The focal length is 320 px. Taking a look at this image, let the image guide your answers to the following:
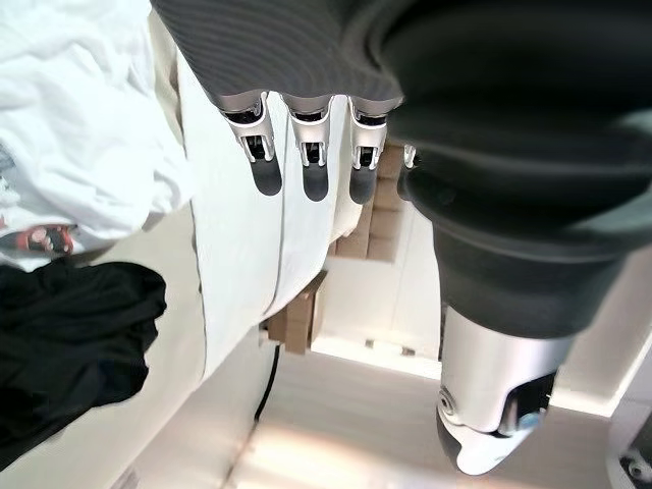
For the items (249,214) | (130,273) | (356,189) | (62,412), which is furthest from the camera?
(249,214)

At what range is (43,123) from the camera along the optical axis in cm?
27.7

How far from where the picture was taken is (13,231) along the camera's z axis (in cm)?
26.1

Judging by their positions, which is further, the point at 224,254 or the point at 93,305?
the point at 224,254

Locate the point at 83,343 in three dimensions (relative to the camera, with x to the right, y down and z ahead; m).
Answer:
(-0.232, 0.072, 0.285)

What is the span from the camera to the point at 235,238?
2.155 feet

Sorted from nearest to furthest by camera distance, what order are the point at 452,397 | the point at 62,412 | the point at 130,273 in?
the point at 452,397, the point at 62,412, the point at 130,273

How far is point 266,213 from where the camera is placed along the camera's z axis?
0.780 meters

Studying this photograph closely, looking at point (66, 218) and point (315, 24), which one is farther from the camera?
point (66, 218)

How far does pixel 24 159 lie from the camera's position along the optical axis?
0.264 meters

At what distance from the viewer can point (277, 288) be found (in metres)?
0.969

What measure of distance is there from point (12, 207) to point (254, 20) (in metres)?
0.332

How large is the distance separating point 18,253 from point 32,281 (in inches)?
1.19

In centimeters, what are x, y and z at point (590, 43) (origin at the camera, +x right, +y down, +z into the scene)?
(3.3, -3.0, 4.3)

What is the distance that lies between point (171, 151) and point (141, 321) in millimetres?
228

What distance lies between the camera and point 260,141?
0.448 feet

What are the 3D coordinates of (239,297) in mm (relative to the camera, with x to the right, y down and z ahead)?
(-229, 79, 733)

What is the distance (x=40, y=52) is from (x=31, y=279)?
0.652 ft

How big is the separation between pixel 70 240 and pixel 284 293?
0.759 meters

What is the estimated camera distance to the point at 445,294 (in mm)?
77

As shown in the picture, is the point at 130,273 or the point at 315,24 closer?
the point at 315,24

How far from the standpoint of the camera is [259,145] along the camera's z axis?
0.139 m

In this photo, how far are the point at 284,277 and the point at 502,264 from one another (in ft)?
3.115
